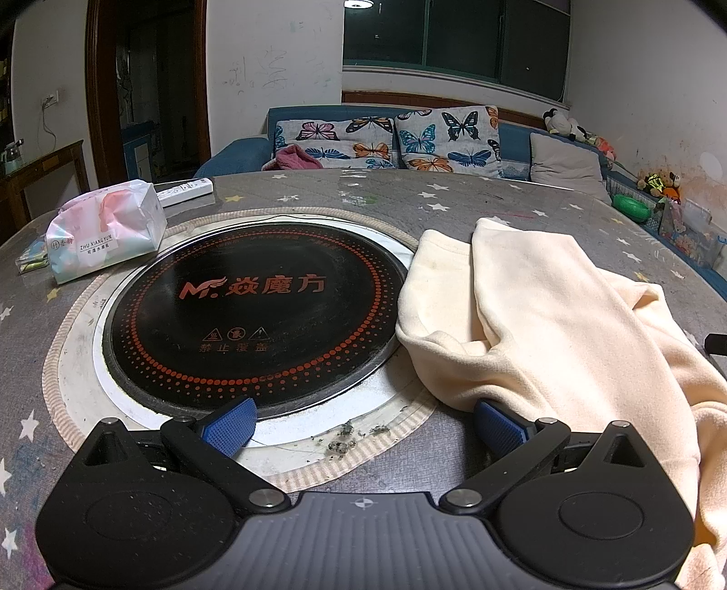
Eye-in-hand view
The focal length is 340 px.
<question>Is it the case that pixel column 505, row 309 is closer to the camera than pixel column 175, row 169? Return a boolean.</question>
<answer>true</answer>
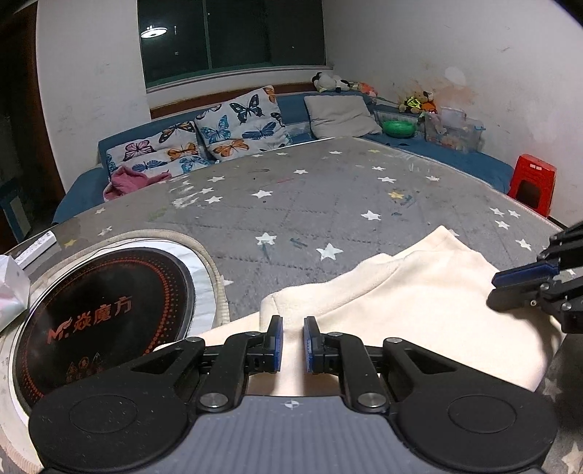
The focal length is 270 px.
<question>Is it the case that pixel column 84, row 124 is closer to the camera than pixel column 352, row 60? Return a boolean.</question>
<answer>true</answer>
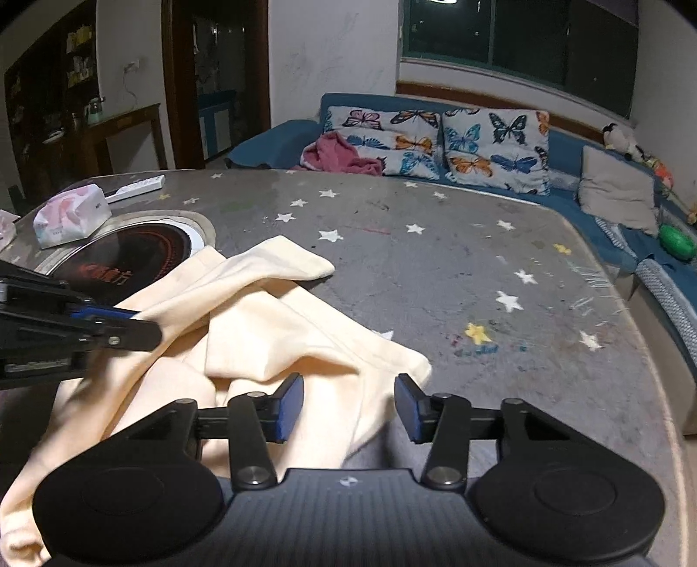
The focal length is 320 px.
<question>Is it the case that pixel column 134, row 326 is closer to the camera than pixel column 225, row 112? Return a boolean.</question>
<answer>true</answer>
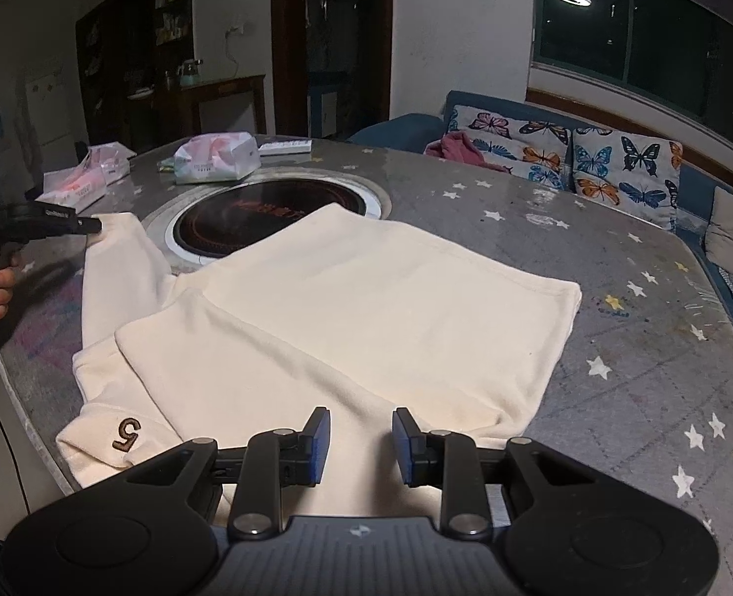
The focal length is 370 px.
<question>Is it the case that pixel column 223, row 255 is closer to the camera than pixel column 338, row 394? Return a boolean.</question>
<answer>false</answer>
